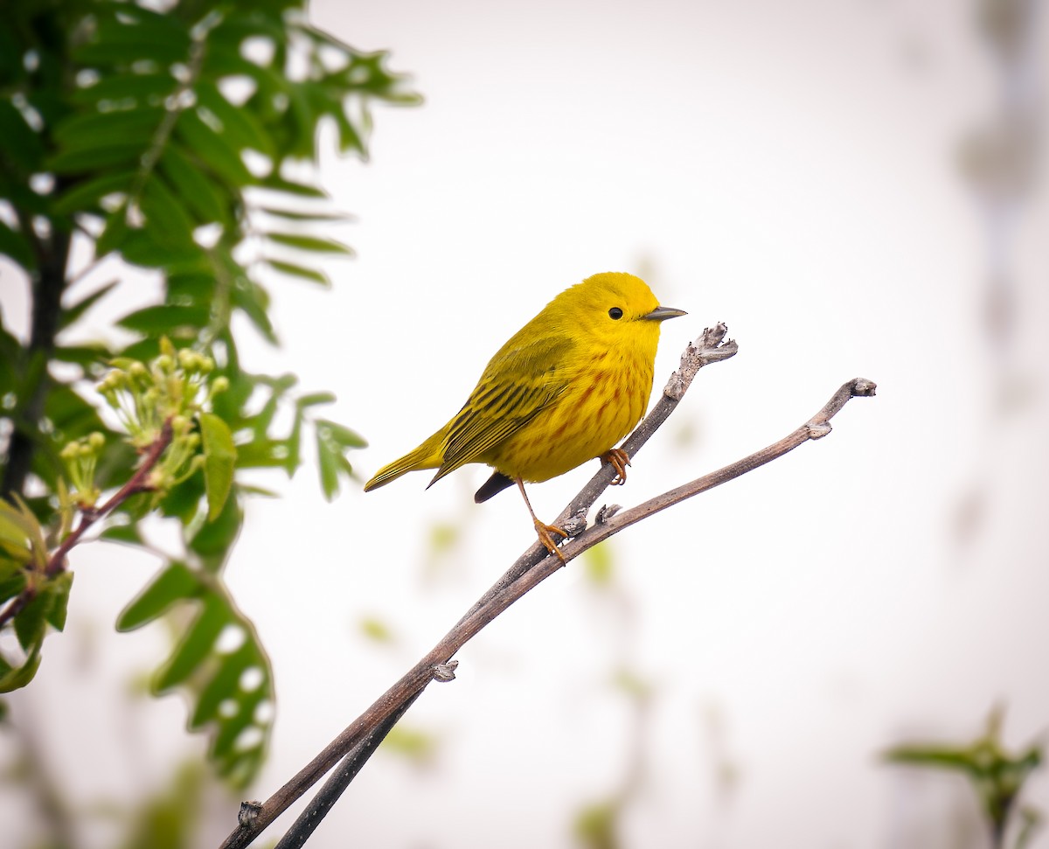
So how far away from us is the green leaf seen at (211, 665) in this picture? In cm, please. 53.1
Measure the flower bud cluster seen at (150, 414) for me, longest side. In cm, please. 5.2
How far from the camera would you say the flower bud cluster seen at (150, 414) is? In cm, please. 39.0
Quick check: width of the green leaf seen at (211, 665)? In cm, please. 4.1
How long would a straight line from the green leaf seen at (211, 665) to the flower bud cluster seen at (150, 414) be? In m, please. 0.168
